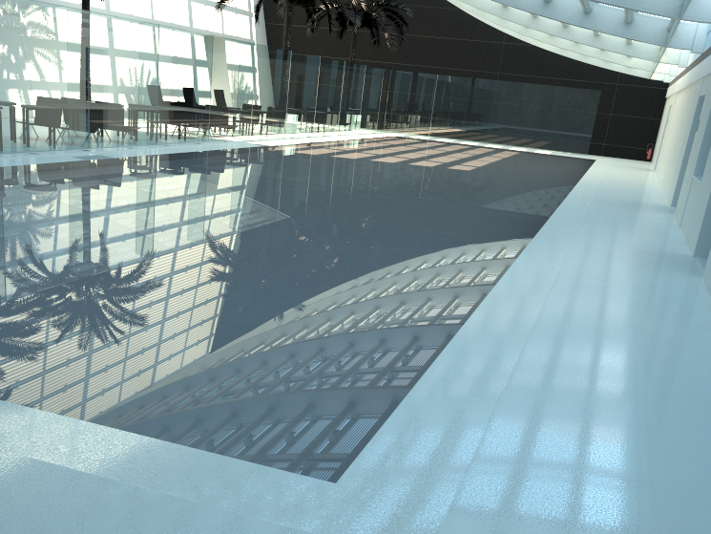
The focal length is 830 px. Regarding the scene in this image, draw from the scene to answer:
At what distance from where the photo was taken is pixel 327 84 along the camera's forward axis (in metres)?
32.3

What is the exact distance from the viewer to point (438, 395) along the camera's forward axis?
5.28 m

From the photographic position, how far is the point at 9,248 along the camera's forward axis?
8.11m

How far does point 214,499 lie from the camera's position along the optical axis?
354cm

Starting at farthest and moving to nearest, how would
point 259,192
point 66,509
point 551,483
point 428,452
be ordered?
point 259,192 → point 428,452 → point 551,483 → point 66,509

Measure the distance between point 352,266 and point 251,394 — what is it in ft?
14.1

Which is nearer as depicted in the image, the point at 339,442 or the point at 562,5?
the point at 339,442

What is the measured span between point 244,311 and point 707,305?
16.5ft

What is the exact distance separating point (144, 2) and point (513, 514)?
31644mm

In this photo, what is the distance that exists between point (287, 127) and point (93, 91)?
11.5m

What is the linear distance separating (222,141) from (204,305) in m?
17.8

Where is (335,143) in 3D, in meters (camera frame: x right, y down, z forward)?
(-0.70, -4.04, 29.23)

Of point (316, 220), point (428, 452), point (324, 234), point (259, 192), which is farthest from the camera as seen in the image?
point (259, 192)

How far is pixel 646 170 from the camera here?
32.1 m

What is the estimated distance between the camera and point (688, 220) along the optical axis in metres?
14.5

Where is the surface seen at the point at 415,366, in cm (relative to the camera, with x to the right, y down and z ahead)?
(43, 69, 588)

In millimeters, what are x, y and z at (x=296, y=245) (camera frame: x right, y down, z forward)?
(-696, -237, 9950)

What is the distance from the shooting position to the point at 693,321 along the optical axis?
811cm

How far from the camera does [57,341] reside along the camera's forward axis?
551 cm

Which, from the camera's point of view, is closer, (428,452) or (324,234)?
(428,452)

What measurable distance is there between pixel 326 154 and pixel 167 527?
2149 cm

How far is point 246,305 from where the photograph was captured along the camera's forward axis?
23.0 feet

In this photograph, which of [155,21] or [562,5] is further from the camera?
[155,21]
